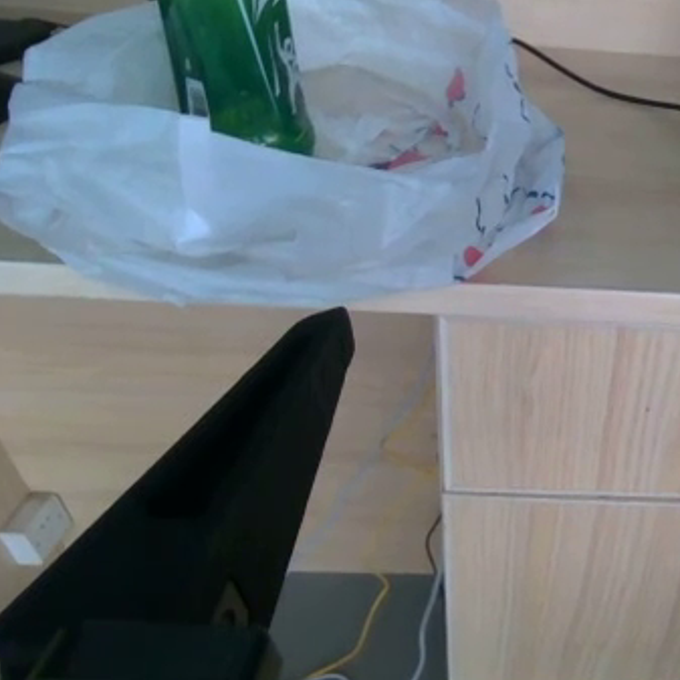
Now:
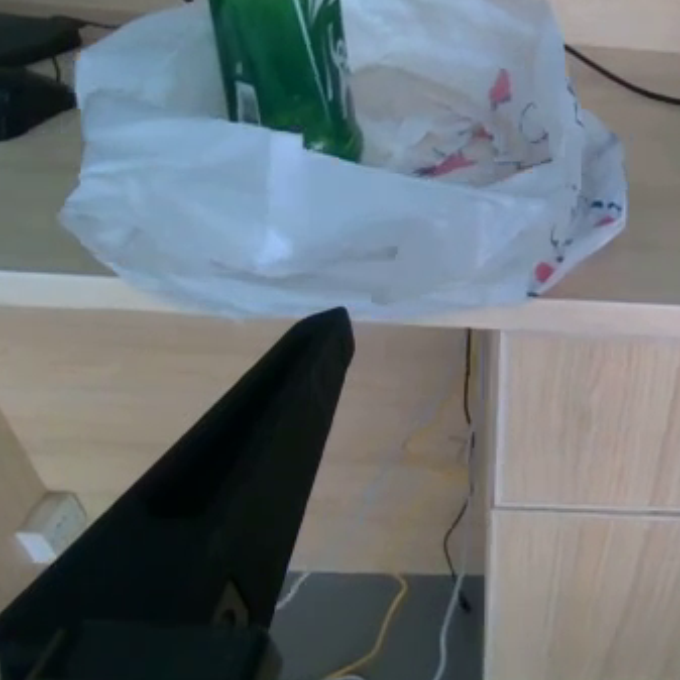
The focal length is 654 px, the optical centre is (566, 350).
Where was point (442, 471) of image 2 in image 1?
[422, 469]
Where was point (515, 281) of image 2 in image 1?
[439, 264]
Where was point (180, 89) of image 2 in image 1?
[127, 84]
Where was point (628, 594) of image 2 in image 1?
[583, 579]
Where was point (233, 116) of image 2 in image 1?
[182, 109]
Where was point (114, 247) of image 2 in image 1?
[34, 225]
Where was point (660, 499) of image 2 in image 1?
[608, 483]
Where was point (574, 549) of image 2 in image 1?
[526, 534]
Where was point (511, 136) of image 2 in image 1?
[465, 132]
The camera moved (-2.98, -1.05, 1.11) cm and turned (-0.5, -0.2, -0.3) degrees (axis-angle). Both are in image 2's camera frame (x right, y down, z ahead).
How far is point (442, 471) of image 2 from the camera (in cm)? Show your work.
In image 1: (422, 469)
Lens distortion: small
Corrected for the turn = (422, 469) rotated by (0.5, 0.2, 0.3) degrees = (424, 462)
Parallax in x = 424 - 442 = -18 px
Pixels from centre = 424 - 566 = -142 px
Depth = (focal length * move right - pixels from centre * move ahead) / parallax = (654 * (-2.98) - (-142) * 1.11) / (-18) = (-1948.92 - (-157.62)) / (-18) = -1791.3 / (-18) = 99.5 cm
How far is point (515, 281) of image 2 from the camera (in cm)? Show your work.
In image 1: (439, 264)
Lens distortion: small
Corrected for the turn = (439, 264) rotated by (0.5, 0.2, 0.3) degrees = (442, 258)
Parallax in x = 442 - 515 = -73 px
Pixels from centre = 442 - 566 = -124 px
Depth = (focal length * move right - pixels from centre * move ahead) / parallax = (654 * (-2.98) - (-124) * 1.11) / (-73) = (-1948.92 - (-137.64)) / (-73) = -1811.28 / (-73) = 24.8 cm
